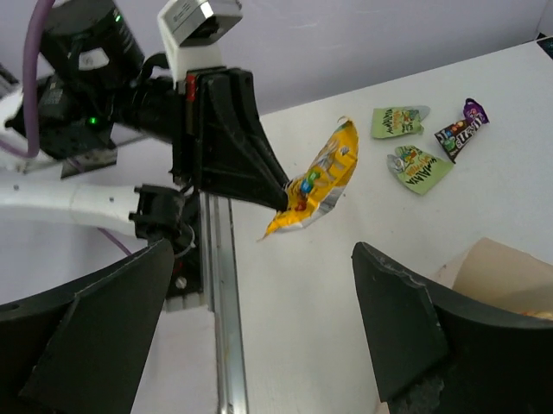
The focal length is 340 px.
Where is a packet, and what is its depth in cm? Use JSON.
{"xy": [314, 193], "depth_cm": 25.1}
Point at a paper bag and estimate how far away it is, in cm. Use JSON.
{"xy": [499, 276], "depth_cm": 25.8}
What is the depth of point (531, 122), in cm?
59.0
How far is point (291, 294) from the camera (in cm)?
53.4
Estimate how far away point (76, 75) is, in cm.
28.0
